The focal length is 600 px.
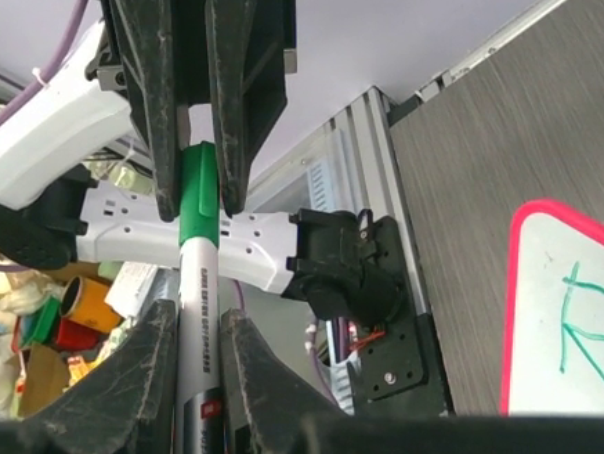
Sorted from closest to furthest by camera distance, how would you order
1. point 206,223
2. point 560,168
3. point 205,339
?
point 205,339 < point 206,223 < point 560,168

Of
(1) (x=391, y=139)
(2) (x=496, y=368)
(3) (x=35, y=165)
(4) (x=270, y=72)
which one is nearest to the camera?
(4) (x=270, y=72)

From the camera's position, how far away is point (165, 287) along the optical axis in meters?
1.02

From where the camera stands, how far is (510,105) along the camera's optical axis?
0.65 metres

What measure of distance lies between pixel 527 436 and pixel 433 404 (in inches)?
21.89

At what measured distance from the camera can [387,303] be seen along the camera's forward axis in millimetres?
617

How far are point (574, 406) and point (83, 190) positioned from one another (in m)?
0.40

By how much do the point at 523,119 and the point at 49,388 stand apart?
2645 mm

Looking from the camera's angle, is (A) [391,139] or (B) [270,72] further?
(A) [391,139]

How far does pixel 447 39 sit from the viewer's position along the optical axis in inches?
30.48

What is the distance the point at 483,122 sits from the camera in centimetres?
66.5

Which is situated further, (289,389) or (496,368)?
(496,368)

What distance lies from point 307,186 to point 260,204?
100 mm

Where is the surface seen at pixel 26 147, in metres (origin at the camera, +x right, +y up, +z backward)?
(-0.192, 0.056, -0.397)

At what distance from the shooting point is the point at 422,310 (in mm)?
617

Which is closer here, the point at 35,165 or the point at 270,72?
the point at 270,72

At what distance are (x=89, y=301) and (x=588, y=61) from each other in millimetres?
2608

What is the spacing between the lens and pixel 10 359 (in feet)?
9.19

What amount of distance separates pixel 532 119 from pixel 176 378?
576 millimetres

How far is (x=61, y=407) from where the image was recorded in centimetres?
7.8

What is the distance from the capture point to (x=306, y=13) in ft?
2.37

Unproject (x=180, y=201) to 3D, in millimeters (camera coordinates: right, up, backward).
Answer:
(-36, 7, -172)

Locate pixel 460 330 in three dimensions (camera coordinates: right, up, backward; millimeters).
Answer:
(144, -96, -578)
